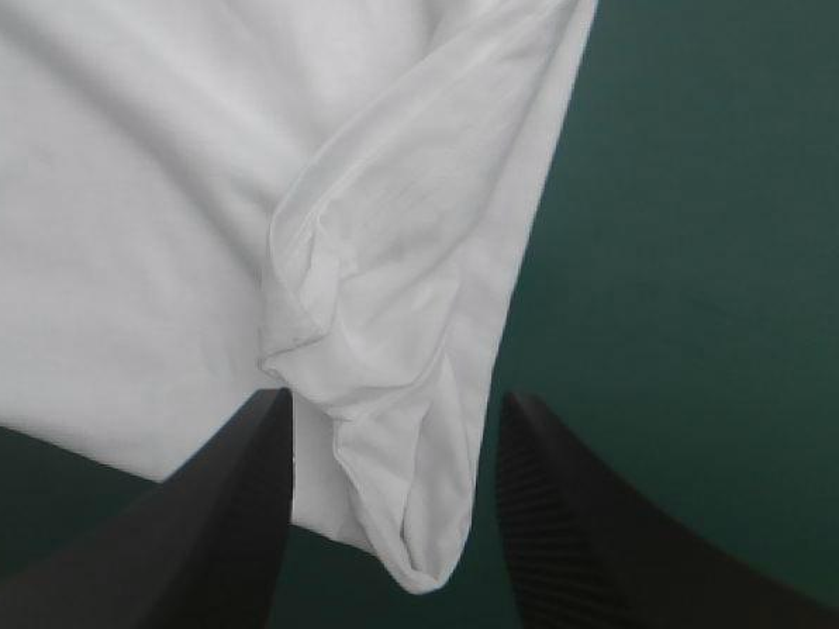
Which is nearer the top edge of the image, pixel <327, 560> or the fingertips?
The fingertips.

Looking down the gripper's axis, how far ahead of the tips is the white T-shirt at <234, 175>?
14.5 centimeters.

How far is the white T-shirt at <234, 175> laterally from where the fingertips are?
Left by 5.7 centimeters.

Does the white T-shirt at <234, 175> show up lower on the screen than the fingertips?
No.

